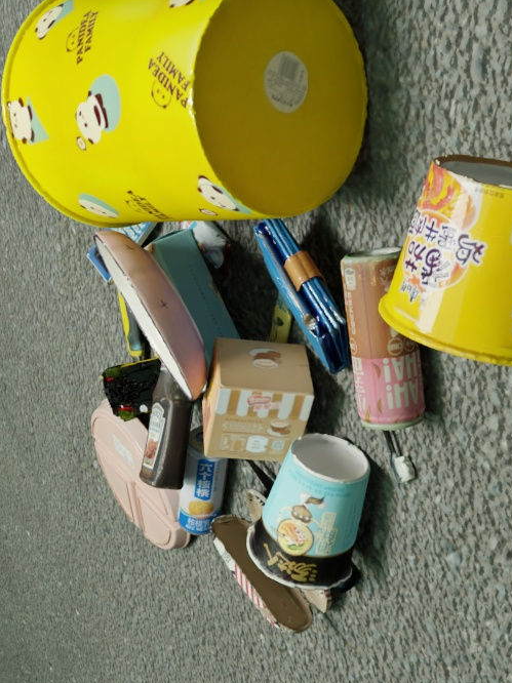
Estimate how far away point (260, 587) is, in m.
0.99
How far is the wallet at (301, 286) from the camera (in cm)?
86.2
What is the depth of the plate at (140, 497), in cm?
128.0
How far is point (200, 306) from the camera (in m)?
1.01
